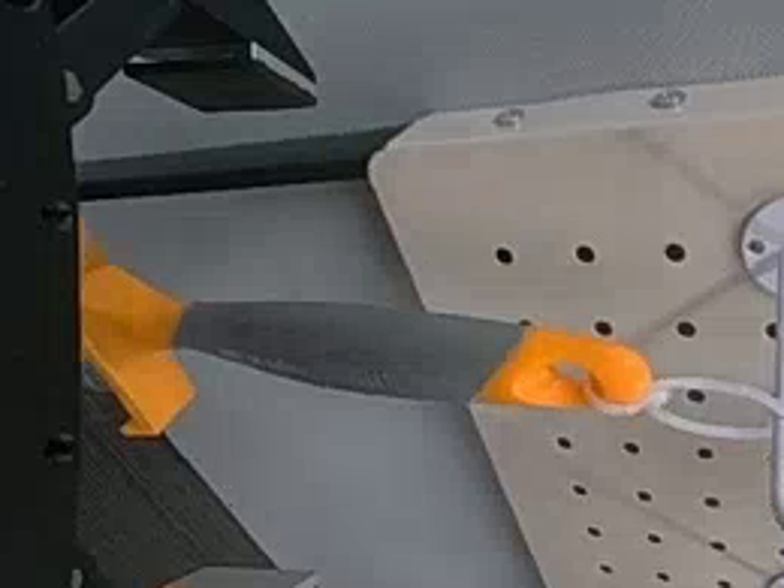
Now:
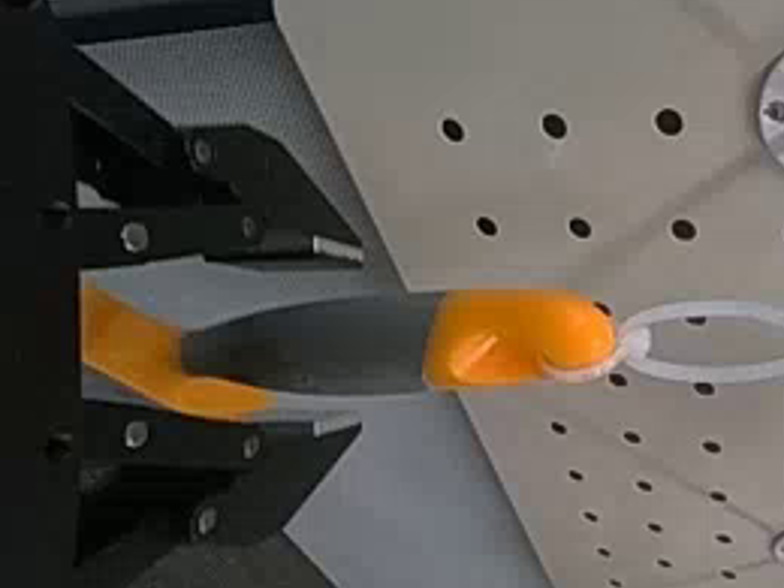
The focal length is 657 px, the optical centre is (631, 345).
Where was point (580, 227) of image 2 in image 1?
[603, 327]
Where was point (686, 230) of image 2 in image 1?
[688, 329]
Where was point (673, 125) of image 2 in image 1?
[678, 254]
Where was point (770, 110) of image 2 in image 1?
[750, 245]
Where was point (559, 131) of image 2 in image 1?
[588, 257]
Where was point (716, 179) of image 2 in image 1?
[710, 292]
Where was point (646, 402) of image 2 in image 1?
[656, 466]
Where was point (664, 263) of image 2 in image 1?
[672, 353]
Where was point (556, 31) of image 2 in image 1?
[589, 190]
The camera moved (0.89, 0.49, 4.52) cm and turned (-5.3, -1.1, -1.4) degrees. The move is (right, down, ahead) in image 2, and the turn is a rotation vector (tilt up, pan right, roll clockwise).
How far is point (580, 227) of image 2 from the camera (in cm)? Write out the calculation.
In image 1: (603, 327)
Lens distortion: small
Without the rotation = (603, 327) rotated by (5.3, 1.1, 1.4) degrees = (617, 265)
Disparity in y = 265 - 227 = 38 px
Pixels from centre = 265 - 345 = -80 px
Depth = (focal length × move down - pixels from centre × move ahead) / disparity = (657 × 0.49 - (-80) × 4.52) / 38 = (321.93 - (-361.6)) / 38 = 683.53 / 38 = 18.0 cm
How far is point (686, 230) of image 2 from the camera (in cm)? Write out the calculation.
In image 1: (688, 329)
Lens distortion: small
Without the rotation = (688, 329) rotated by (5.3, 1.1, 1.4) degrees = (702, 269)
Disparity in y = 269 - 230 = 39 px
Pixels from centre = 269 - 345 = -76 px
Depth = (focal length × move down - pixels from centre × move ahead) / disparity = (657 × 0.49 - (-76) × 4.52) / 39 = (321.93 - (-343.52)) / 39 = 665.45 / 39 = 17.1 cm
